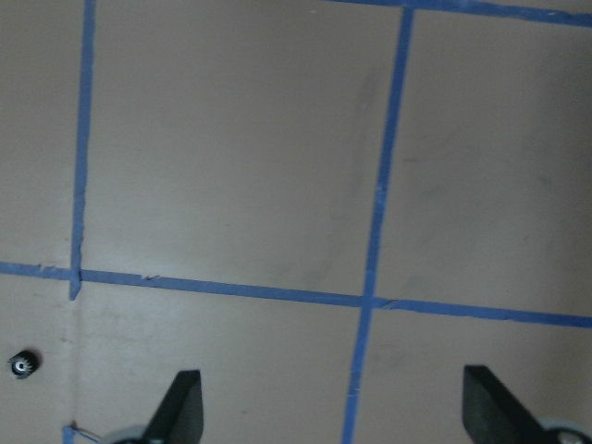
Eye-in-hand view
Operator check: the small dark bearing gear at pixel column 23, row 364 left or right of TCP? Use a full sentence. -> Relative to the gripper, the small dark bearing gear at pixel column 23, row 364 is on the left.
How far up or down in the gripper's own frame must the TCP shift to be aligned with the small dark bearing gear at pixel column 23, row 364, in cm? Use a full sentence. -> The up/down move of the end effector in its own frame that lines it up with the small dark bearing gear at pixel column 23, row 364 is 8.7 centimeters down.
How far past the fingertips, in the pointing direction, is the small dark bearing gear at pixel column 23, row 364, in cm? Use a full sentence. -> The along-axis distance from the fingertips to the small dark bearing gear at pixel column 23, row 364 works out to 19.6 centimeters.
